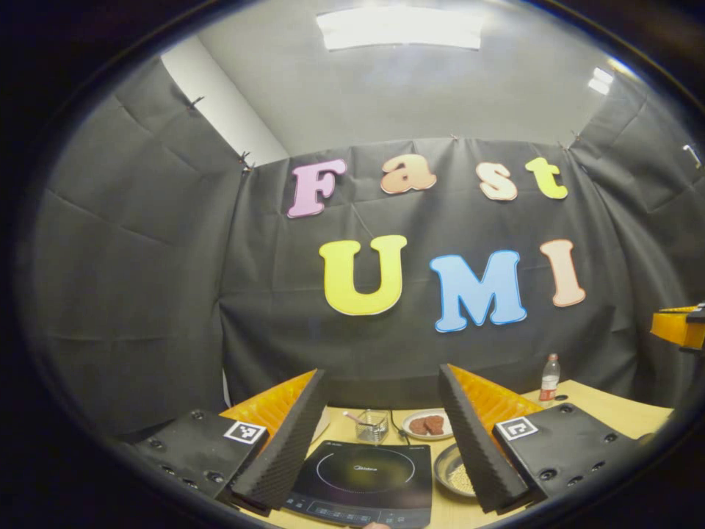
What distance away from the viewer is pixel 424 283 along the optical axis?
871 millimetres

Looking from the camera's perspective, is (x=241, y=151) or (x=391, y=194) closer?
(x=391, y=194)

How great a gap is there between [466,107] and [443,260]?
7.968ft

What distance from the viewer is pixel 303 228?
1.071 m

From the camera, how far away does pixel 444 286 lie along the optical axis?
0.848 meters

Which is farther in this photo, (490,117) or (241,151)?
(490,117)

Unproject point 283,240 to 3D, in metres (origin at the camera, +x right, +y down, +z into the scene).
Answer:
(-0.325, -0.127, 1.071)

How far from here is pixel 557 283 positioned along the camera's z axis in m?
0.720

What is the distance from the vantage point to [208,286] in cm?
92.9

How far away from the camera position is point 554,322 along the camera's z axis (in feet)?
2.220

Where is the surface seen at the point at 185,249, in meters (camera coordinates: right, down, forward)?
(-0.727, -0.076, 0.830)

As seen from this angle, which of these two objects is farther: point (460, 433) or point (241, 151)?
point (241, 151)

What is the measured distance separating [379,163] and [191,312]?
1.196 metres

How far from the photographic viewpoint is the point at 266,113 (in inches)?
91.70

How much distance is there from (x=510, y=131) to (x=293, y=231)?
2.895 metres

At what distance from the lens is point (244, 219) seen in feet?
3.810

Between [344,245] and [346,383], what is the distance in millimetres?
647

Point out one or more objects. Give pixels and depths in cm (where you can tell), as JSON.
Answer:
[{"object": "small clear cup", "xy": [370, 426]}, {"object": "shallow metal pot", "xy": [456, 474]}, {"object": "table", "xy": [612, 411]}, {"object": "black induction cooktop", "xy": [362, 474]}, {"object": "bottle", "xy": [549, 378], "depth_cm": 50.2}]
